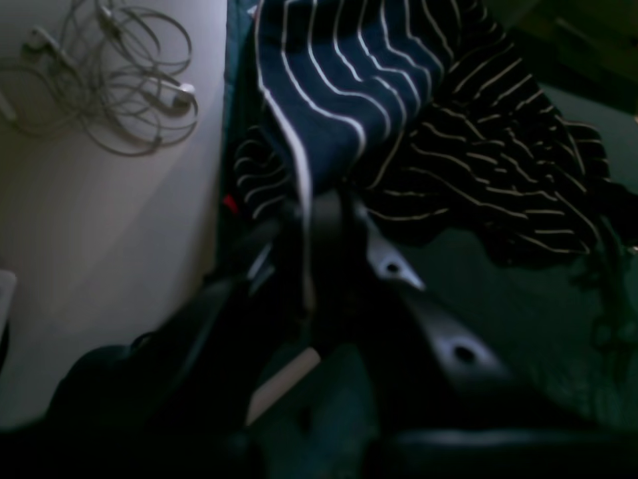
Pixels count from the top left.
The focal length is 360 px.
how far behind the point at (42, 277), depth-wise, is the point at (200, 114)? Use centimetres. Answer: 7.7
If you stretched a string from the point at (613, 152) straight to the point at (200, 114), how long would it be? Use centimetres. Answer: 69.5
How far off is the point at (159, 179) from whoever took this picture? Use centimetres. Answer: 29.7
